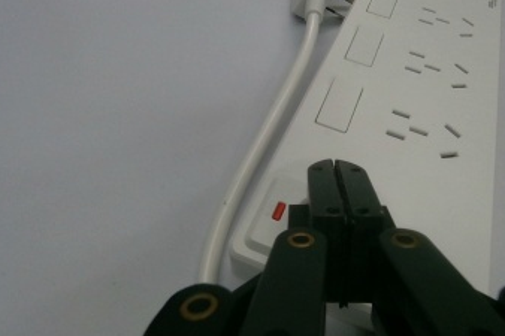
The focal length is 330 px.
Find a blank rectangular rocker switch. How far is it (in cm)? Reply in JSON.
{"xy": [339, 105], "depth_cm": 14.0}
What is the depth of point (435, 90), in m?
0.152
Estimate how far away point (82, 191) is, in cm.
13.5
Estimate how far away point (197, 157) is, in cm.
14.9
